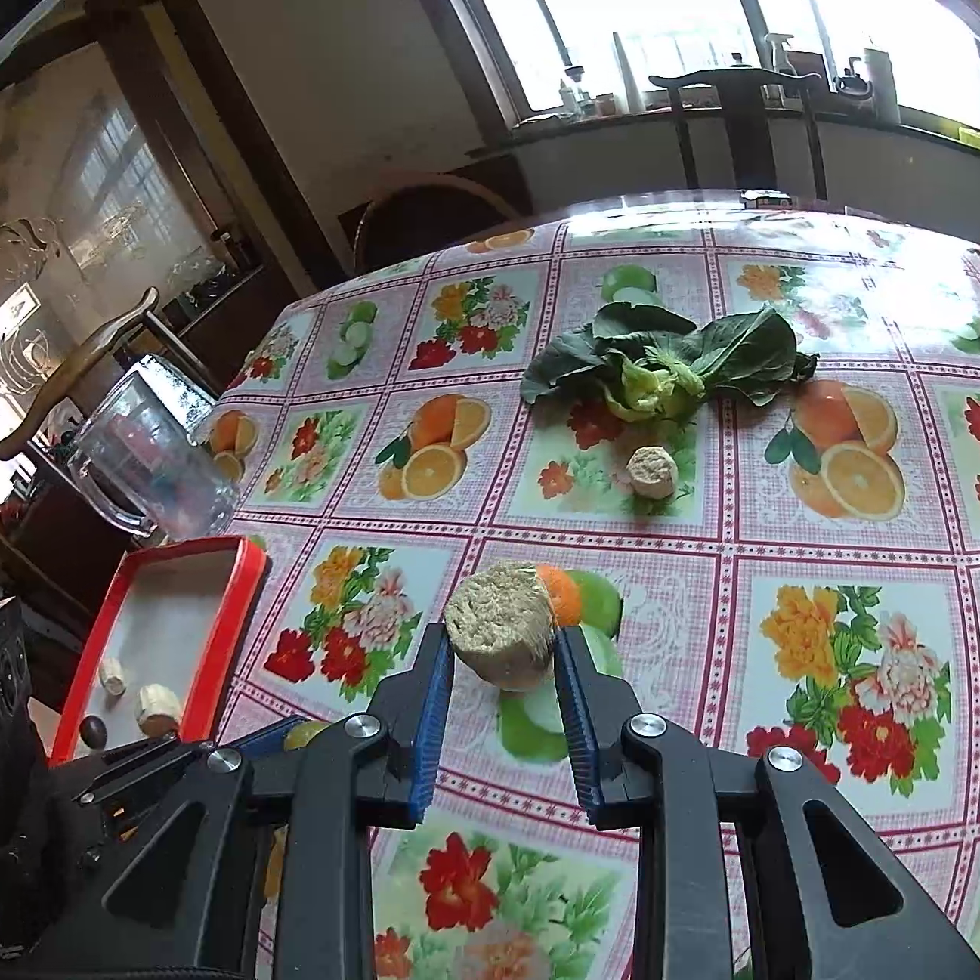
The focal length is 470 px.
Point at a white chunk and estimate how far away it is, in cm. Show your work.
Position in the image: (653, 470)
Edge pixels: (646, 446), (659, 498)
Span in the image = sqrt((659 - 646)^2 + (498 - 446)^2) = 54 px
Actual span: about 2.5 cm
Depth = focal length * actual span / span in the image = 470 * 2.5 / 54 = 21.8 cm
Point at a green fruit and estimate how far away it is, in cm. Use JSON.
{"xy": [629, 275], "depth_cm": 30.3}
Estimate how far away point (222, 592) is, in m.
0.288
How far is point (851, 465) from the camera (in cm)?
18.1
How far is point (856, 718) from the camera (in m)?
0.124
